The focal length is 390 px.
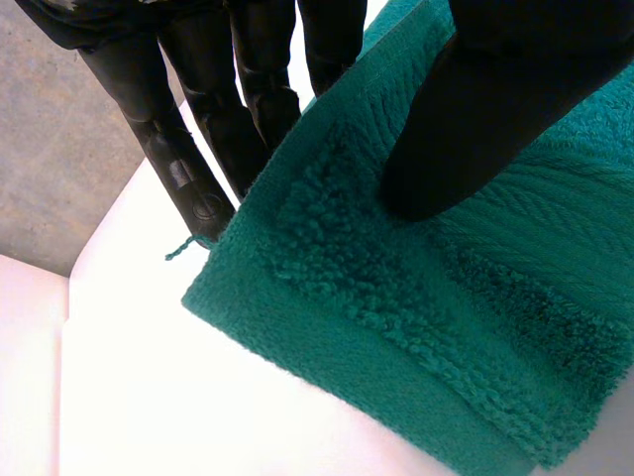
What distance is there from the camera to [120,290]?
443 millimetres

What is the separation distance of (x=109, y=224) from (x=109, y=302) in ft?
0.685

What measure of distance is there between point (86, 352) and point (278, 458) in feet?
1.082

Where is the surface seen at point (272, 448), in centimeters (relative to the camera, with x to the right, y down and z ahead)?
(-2.3, 10.7, 20.0)

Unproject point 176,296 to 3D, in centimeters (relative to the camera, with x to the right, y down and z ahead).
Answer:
(-12.4, 4.8, 34.2)

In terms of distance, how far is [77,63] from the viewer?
1.831 ft

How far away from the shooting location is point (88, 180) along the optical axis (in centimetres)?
62.4

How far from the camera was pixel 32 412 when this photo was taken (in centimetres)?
38.5

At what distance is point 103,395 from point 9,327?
214mm

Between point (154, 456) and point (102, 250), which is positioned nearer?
point (154, 456)

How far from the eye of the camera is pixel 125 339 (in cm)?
37.3

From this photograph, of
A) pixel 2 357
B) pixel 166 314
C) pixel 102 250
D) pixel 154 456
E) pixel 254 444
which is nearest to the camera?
pixel 254 444

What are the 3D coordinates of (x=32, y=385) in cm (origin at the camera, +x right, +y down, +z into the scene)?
(-30.6, 15.4, 41.3)

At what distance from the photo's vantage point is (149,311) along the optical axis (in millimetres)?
366

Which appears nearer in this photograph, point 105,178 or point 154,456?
point 154,456

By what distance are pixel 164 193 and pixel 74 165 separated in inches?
9.26

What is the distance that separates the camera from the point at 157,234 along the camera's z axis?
436 millimetres

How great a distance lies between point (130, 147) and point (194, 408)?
515mm

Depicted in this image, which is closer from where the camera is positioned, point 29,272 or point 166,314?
point 166,314

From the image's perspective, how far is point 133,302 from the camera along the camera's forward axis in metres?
0.400

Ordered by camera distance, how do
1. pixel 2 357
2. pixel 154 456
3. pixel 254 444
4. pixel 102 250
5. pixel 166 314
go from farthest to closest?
pixel 102 250, pixel 2 357, pixel 166 314, pixel 154 456, pixel 254 444

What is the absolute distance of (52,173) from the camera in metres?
0.595

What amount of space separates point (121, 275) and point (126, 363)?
0.147 metres
